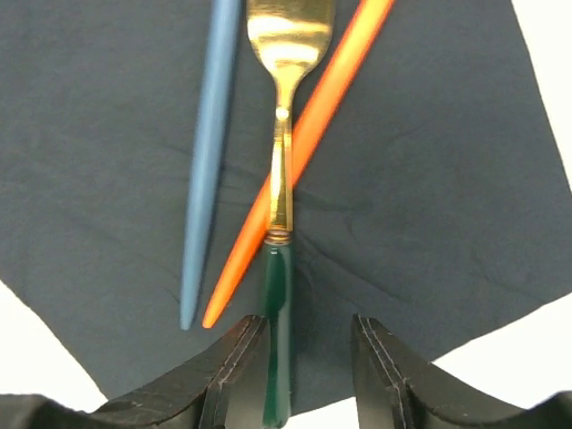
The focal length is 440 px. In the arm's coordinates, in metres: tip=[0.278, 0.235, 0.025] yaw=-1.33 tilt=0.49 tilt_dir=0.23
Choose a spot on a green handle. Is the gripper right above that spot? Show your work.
Green handle: pixel (279, 255)
Where the gripper would land: (302, 294)
Offset right in the picture ≈ -0.007 m
Offset up in the picture ≈ 0.020 m
Picture right, in the arm's axes = (cos(yaw), sin(yaw)) = (cos(-1.33), sin(-1.33)) = (0.238, -0.971)
Picture up, in the arm's axes = (-sin(yaw), cos(yaw)) = (0.971, 0.238)
Move = offset right × picture right + offset up × picture up = -0.007 × (0.238, -0.971) + 0.020 × (0.971, 0.238) = (0.018, 0.012) m
New position = tip + move = (0.278, 0.235) + (0.018, 0.012) = (0.296, 0.247) m
Length of the move = √(0.018² + 0.012²) = 0.022 m
Lined up (within 0.02 m)? 0.022 ≥ 0.02, so no
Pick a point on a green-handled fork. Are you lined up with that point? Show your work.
Green-handled fork: pixel (288, 30)
Where the gripper would land: (302, 294)
Offset right in the picture ≈ -0.004 m
Offset up in the picture ≈ 0.089 m
Picture right, in the arm's axes = (cos(yaw), sin(yaw)) = (cos(-1.33), sin(-1.33)) = (0.238, -0.971)
Picture up, in the arm's axes = (-sin(yaw), cos(yaw)) = (0.971, 0.238)
Move = offset right × picture right + offset up × picture up = -0.004 × (0.238, -0.971) + 0.089 × (0.971, 0.238) = (0.085, 0.025) m
New position = tip + move = (0.278, 0.235) + (0.085, 0.025) = (0.363, 0.260) m
Length of the move = √(0.085² + 0.025²) = 0.089 m
Lined up (within 0.02 m)? 0.089 ≥ 0.02, so no
